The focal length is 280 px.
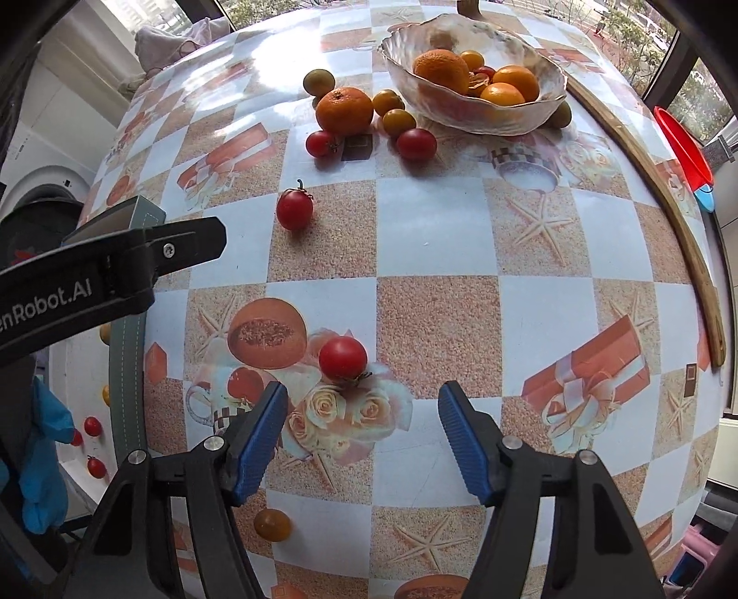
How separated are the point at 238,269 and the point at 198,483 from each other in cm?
13.9

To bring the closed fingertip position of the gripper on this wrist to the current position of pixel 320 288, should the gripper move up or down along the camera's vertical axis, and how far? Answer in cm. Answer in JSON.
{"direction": "up", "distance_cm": 5.1}

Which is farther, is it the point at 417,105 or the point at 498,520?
the point at 417,105

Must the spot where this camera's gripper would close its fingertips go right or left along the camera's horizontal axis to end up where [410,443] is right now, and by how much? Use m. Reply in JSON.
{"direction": "right", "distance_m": 0.024}

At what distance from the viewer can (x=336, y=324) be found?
0.494ft

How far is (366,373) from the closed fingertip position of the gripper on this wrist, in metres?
0.02

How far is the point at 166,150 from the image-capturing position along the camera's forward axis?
213 mm

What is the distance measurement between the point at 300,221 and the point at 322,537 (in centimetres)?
18.9

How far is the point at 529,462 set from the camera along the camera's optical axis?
6.2 centimetres

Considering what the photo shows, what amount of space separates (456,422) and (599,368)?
10.7 centimetres

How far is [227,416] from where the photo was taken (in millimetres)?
154

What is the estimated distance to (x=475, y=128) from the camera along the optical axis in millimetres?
134

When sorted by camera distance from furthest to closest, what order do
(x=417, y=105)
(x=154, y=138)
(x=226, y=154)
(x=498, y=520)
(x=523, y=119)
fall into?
(x=154, y=138), (x=226, y=154), (x=417, y=105), (x=523, y=119), (x=498, y=520)

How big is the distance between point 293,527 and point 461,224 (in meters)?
0.21

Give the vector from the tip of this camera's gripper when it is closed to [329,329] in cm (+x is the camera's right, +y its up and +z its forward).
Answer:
(-1.9, 2.9, 2.2)

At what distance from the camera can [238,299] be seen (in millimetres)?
164

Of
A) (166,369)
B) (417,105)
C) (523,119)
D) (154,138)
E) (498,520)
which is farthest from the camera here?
(154,138)

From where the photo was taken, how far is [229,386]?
6.16 inches

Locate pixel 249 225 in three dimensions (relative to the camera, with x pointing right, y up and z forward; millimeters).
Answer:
(-75, 60, 172)

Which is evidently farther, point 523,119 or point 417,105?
point 417,105

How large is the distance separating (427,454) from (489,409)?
0.04 meters

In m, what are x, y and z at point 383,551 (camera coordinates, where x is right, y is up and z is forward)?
(0.012, -0.141, 0.124)

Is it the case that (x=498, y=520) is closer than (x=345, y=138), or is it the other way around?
(x=498, y=520)

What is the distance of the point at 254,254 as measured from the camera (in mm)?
167

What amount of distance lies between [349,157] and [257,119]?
109 millimetres

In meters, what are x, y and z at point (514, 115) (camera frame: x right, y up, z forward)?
(0.086, 0.111, 0.112)

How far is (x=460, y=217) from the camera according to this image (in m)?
0.15
